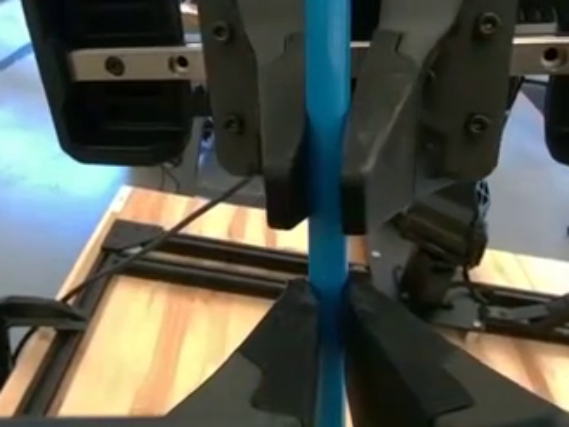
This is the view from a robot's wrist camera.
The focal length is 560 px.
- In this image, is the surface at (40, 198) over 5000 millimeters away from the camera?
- no
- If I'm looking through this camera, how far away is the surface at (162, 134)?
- approx. 179 millimeters
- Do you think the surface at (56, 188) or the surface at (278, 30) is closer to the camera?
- the surface at (278, 30)
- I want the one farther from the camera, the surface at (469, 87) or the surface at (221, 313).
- the surface at (221, 313)
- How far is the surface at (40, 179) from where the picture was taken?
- approx. 2359 millimeters
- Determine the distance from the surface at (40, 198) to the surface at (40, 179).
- approx. 164 millimeters
